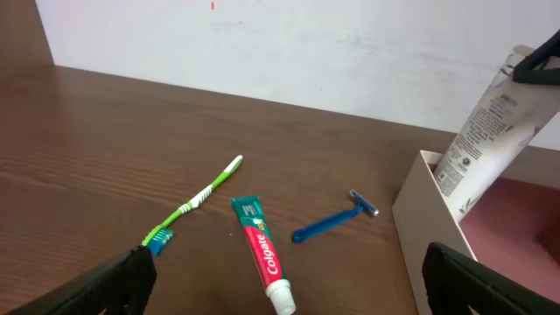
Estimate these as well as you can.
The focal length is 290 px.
Q: State whether the blue plastic razor near (x=318, y=227) appears left or right of the gripper.
A: right B: left
A: A
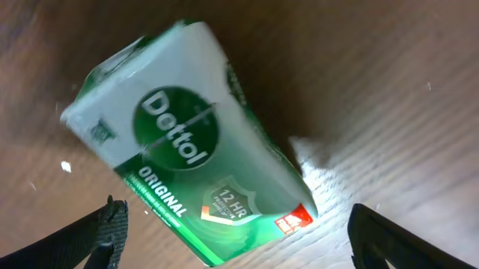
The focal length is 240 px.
Q: State whether the green packet near (x=159, y=114) appears left or right of the gripper.
A: right B: left
A: B
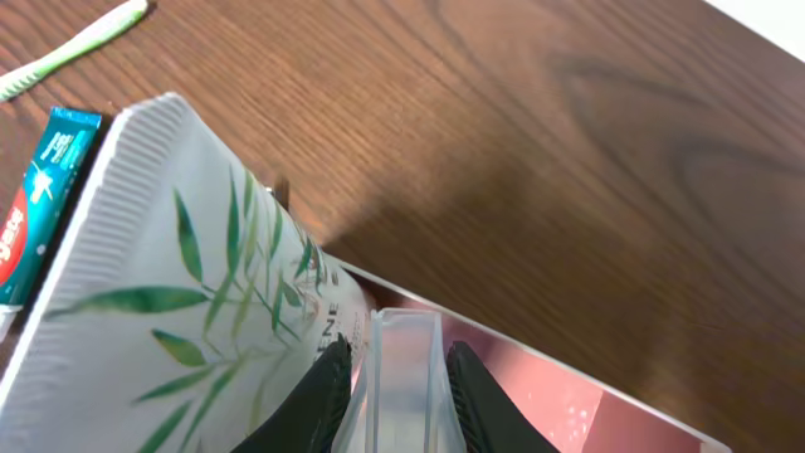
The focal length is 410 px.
Q: State whether the toothpaste tube near (x=32, y=220) appears left or right of the gripper.
A: right B: left
A: B
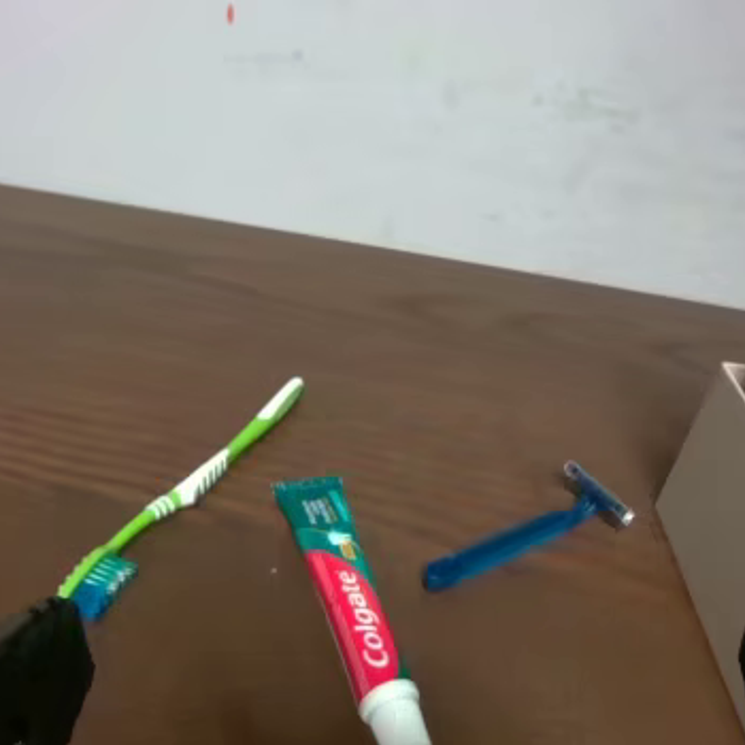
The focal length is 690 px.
Q: State whether the toothpaste tube near (x=311, y=499) appears left or right of the gripper.
A: right B: left
A: B
